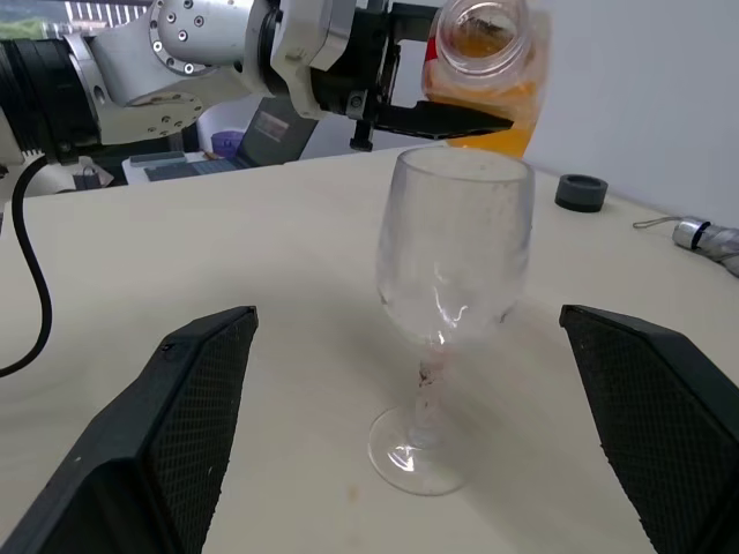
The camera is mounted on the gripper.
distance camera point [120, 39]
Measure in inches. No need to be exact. 10 in
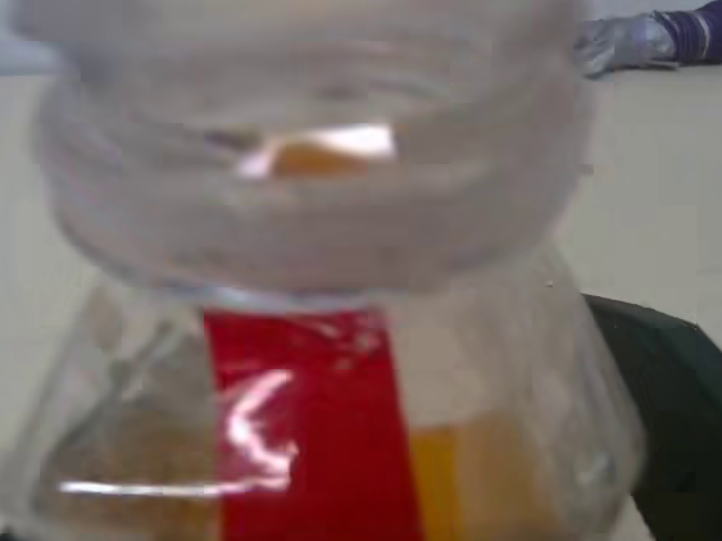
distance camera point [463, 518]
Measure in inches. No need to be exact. 3 in
